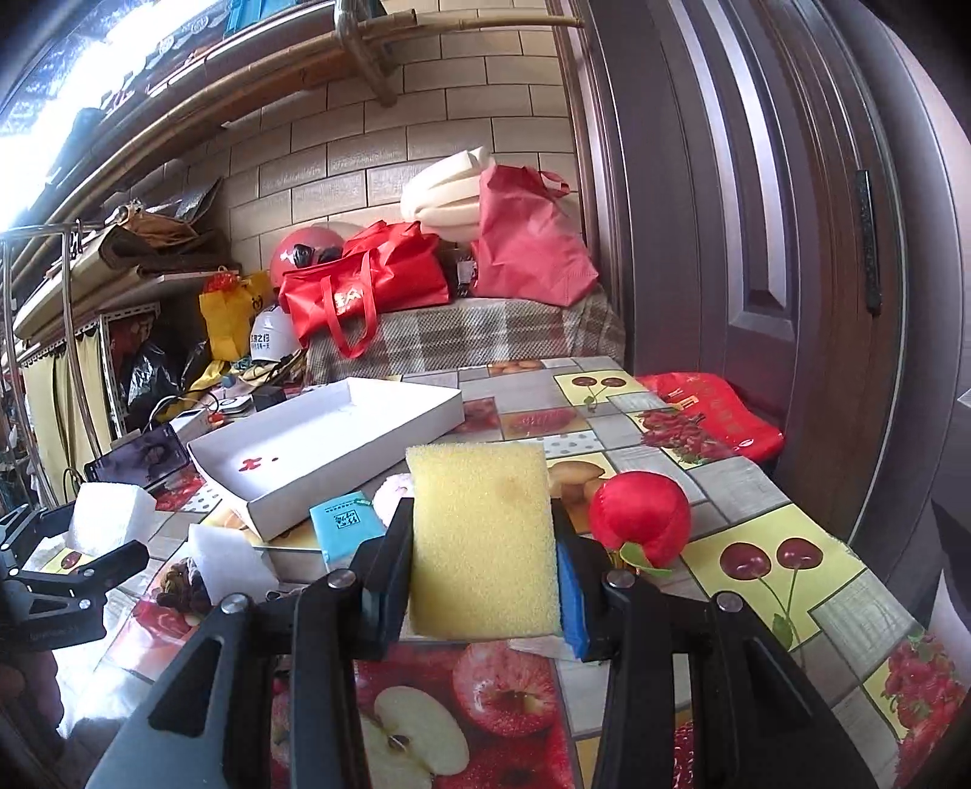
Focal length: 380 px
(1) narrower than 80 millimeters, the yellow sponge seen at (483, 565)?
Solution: Yes.
